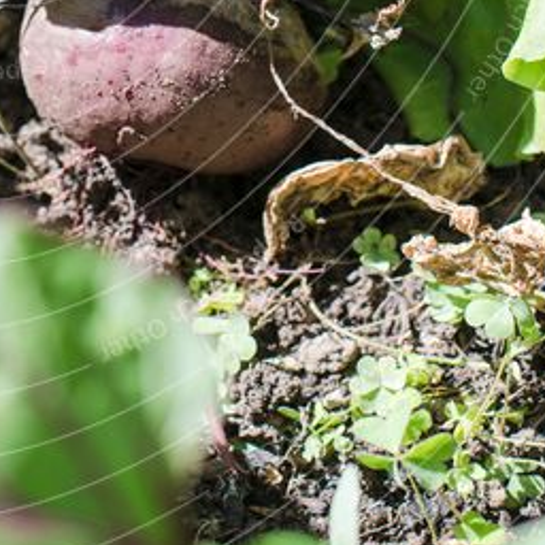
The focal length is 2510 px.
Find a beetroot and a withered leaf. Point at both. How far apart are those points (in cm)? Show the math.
Beetroot: at (164, 54), depth ≈ 72.5 cm
Withered leaf: at (380, 186), depth ≈ 71.9 cm
Offset in the image plane ≈ 7.2 cm
Depth offset = 72.5 - 71.9 = 0.6 cm
Distance = √(offset in the image plane² + depth offset²) = √(7.2² + 0.6²) = 7.2 cm
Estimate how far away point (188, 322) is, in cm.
70.7
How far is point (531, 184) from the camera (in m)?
0.72
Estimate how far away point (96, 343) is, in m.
0.70
